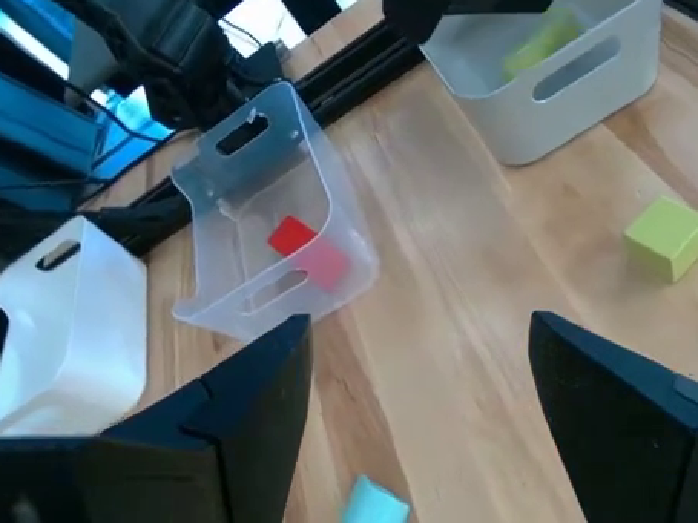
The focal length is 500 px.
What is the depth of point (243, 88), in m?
0.483
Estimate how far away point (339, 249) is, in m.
0.331
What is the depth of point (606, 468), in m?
0.076
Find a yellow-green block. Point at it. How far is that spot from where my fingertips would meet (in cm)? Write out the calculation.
Where the fingertips would meet: pixel (427, 333), depth ~ 10.9 cm
Yellow-green block: pixel (668, 236), depth ~ 25.8 cm
Ahead = object depth - fingertip depth = 25.8 - 10.9 = 14.9 cm
Right of the fingertips ~ 14.0 cm
Down from the fingertips ~ -2.5 cm
Straight-line distance = sqrt(ahead**2 + right**2 + down**2) = sqrt(14.9**2 + 14.0**2 + (-2.5)**2) = 20.6 cm
